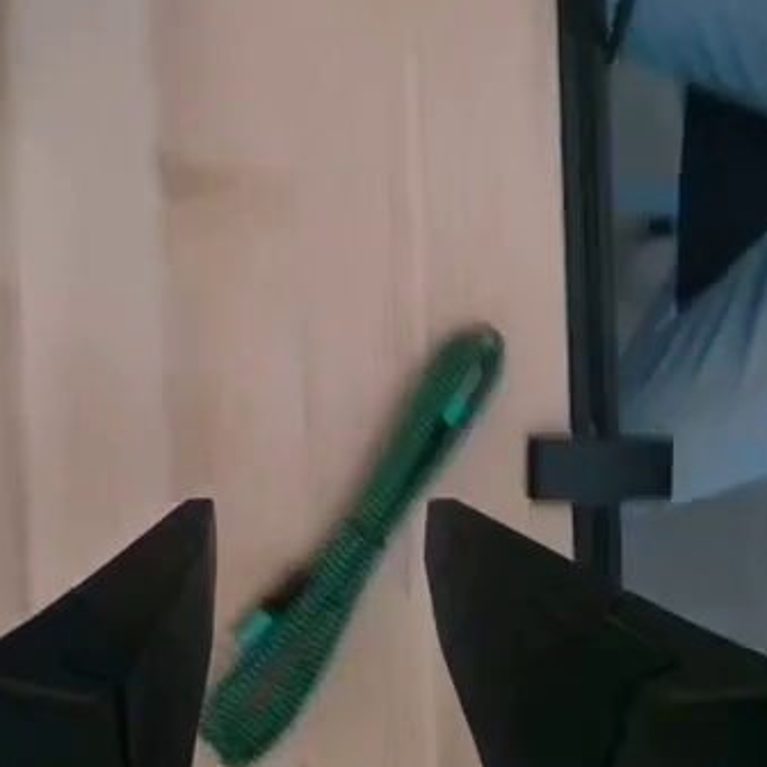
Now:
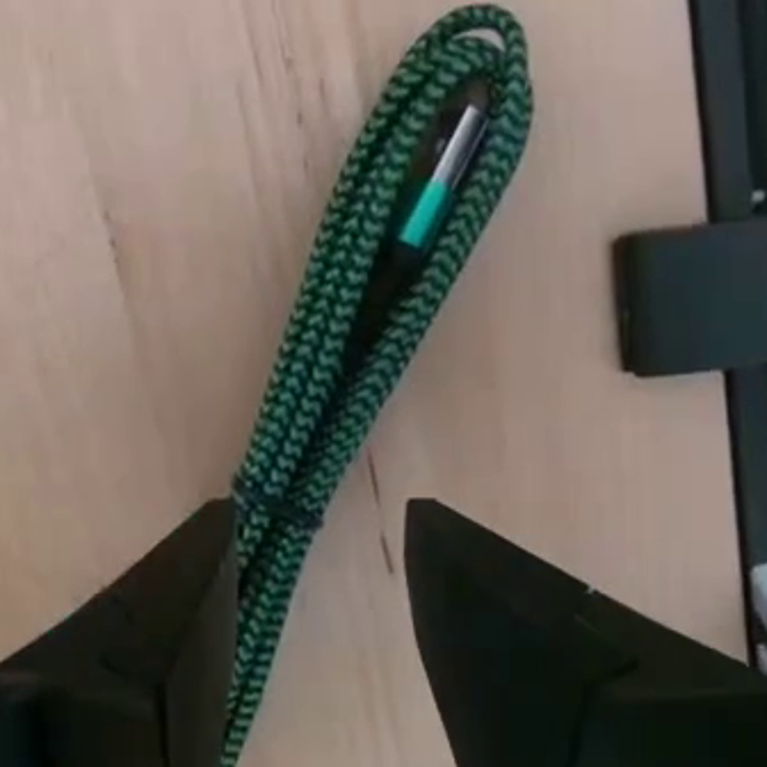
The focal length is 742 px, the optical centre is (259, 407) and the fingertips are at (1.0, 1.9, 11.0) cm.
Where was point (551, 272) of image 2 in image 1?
[501, 446]
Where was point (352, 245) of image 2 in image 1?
[425, 420]
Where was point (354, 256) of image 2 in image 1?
[426, 424]
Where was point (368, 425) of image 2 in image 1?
[414, 505]
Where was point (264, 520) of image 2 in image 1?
[363, 540]
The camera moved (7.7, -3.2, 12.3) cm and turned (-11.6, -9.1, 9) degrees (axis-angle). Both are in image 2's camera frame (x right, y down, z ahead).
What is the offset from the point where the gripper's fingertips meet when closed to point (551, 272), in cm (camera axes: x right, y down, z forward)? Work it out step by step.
In image 1: (501, 446)
Lens distortion: small
Without the rotation = (501, 446) rotated by (11.6, 9.1, -9) degrees = (636, 241)
Shift in x = 636 - 551 = 85 px
Pixels from centre = 636 - 259 = 377 px
Depth = (focal length · move right - pixels from centre · move ahead) / shift = (742 · 7.7 - 377 · 12.3) / 85 = (5713.4 - 4637.1) / 85 = 1076.3 / 85 = 12.7 cm
Right of the camera = (x - centre x) · depth / focal length = (551 - 259) · 12.7 / 742 = 5.0 cm
Down from the camera = (y - centre y) · depth / focal length = (272 - 407) · 12.7 / 742 = -2.3 cm
Offset = (right, down, depth) - fingertips = (5.0, -2.3, 12.7) - (1.0, 1.9, 11.0) = (4.0, -4.2, 1.7) cm
Between the fingers? no
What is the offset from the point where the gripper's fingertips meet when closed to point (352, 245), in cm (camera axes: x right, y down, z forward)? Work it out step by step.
In image 1: (425, 420)
Lens distortion: small
Without the rotation = (425, 420) rotated by (11.6, 9.1, -9) degrees = (547, 227)
Shift in x = 547 - 352 = 195 px
Pixels from centre = 547 - 259 = 288 px
Depth = (focal length · move right - pixels from centre · move ahead) / shift = (742 · 7.7 - 288 · 12.3) / 195 = (5713.4 - 3542.4) / 195 = 2171 / 195 = 11.1 cm
Right of the camera = (x - centre x) · depth / focal length = (352 - 259) · 11.1 / 742 = 1.4 cm
Down from the camera = (y - centre y) · depth / focal length = (245 - 407) · 11.1 / 742 = -2.4 cm
Offset = (right, down, depth) - fingertips = (1.4, -2.4, 11.1) - (1.0, 1.9, 11.0) = (0.4, -4.3, 0.1) cm
Between the fingers? no
